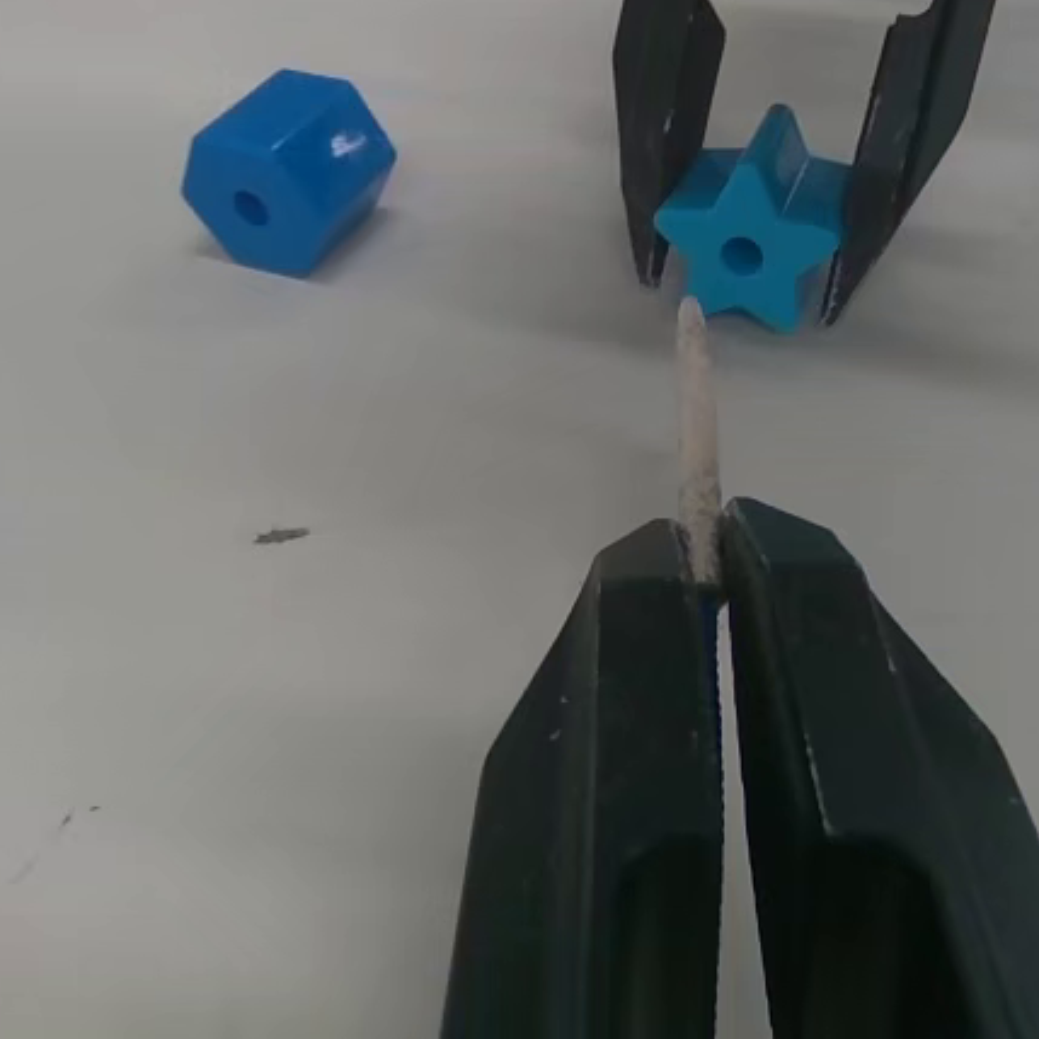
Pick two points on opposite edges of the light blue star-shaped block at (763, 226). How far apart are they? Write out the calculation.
Physical size ≈ 3.5 cm
Endpoints: (696, 293), (830, 160)
Apparent size = √((830 − 696)² + (293 − 160)²) = 189 px
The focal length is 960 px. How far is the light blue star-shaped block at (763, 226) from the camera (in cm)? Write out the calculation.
Depth = focal length × physical size / apparent size = 960 × 3.5 / 189 = 17.8 cm
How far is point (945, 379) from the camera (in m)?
0.165
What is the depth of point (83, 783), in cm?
11.2
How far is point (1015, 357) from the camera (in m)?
0.170
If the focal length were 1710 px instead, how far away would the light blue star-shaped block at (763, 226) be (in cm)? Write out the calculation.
Depth = focal length × physical size / apparent size = 1710 × 3.5 / 189 = 31.7 cm
